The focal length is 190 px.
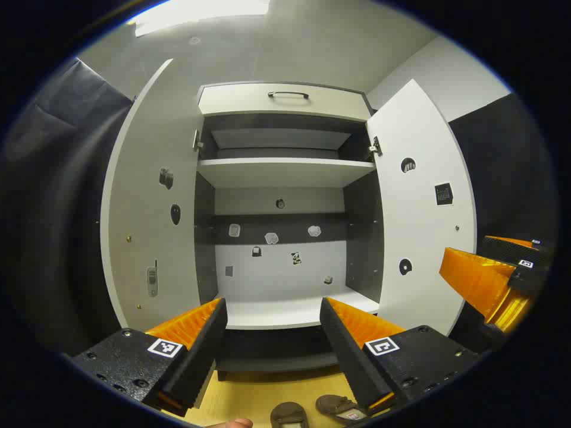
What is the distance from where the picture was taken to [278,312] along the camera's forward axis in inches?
17.59

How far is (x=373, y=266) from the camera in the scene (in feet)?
1.57

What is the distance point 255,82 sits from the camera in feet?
1.42

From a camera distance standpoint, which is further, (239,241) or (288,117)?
(239,241)

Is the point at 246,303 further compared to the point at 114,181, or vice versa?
the point at 246,303

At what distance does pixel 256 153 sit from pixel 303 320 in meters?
0.65

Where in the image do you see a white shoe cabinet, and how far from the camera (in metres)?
(285,172), 0.514 metres

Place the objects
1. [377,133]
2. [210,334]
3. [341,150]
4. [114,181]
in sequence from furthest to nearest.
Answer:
[341,150] > [377,133] > [114,181] > [210,334]

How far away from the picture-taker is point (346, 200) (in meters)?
0.68

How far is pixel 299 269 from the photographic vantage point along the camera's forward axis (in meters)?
0.67

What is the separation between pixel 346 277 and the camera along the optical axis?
0.67m

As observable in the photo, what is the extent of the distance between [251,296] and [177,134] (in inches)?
23.24

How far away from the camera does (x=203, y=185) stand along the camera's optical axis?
1.698 feet

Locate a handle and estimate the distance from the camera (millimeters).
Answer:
[288, 94], 437 millimeters

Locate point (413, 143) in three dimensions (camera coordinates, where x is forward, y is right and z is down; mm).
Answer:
(290, 257, -158)

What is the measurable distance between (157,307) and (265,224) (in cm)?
49.9

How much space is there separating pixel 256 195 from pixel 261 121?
300 mm

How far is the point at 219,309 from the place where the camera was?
0.405 ft

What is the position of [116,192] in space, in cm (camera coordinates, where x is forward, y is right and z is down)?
(13.8, -17.3, -2.7)
